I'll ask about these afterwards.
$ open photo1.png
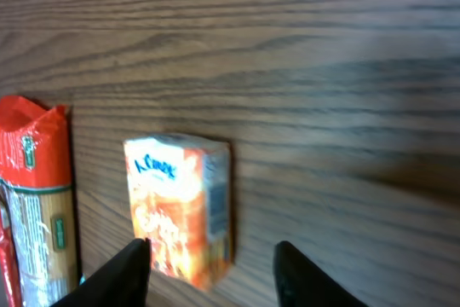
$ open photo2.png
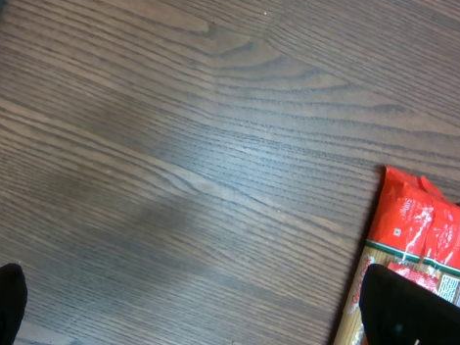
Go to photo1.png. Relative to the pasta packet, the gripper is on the right.
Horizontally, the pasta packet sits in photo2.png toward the right.
